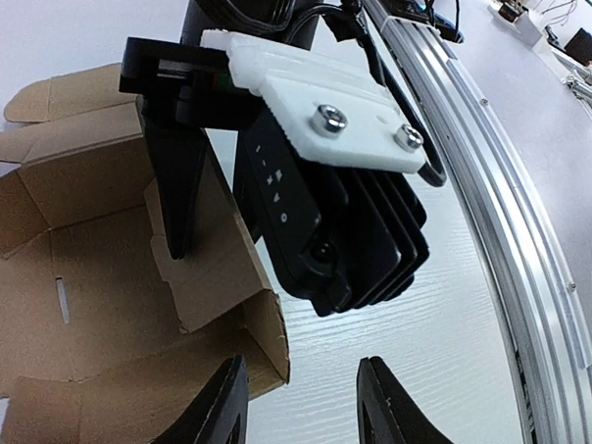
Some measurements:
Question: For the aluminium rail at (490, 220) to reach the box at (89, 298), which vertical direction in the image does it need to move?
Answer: down

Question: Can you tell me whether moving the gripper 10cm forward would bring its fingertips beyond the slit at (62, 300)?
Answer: yes

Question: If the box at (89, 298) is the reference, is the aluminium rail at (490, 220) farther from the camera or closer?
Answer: farther

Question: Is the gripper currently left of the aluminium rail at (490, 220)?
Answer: yes

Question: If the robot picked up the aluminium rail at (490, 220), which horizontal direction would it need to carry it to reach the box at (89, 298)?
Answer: left

